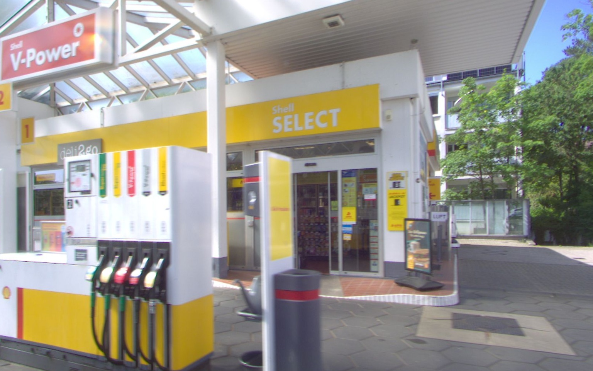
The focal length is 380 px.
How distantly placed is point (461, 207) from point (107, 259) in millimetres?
20986

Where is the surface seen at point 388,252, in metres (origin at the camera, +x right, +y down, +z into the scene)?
(1.79, 1.26, 7.50)

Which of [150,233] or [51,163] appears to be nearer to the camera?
[150,233]

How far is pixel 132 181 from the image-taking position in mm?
3056

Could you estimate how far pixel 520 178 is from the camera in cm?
2047

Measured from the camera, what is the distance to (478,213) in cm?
2088

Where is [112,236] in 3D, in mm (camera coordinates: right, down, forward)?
(-1555, 414, 3098)

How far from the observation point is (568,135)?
98.7 ft

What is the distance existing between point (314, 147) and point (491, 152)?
14.2m

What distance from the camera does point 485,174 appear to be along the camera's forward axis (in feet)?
70.0

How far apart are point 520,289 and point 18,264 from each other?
8.04 metres

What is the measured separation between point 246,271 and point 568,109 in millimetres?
30904

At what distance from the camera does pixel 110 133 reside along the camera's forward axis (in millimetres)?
10109

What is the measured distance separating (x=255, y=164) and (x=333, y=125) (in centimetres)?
206

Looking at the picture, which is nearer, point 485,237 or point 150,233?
point 150,233

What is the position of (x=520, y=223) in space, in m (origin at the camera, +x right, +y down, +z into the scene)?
(12.52, 2.09, 21.98)

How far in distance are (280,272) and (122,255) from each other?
552 cm

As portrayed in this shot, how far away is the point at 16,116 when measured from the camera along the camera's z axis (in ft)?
13.8

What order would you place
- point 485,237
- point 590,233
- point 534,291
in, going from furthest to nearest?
point 590,233 > point 485,237 > point 534,291

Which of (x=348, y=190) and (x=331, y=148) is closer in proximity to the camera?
(x=348, y=190)

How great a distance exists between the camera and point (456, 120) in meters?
24.3

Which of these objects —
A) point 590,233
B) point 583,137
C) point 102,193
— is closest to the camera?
point 102,193

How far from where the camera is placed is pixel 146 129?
9.63 metres
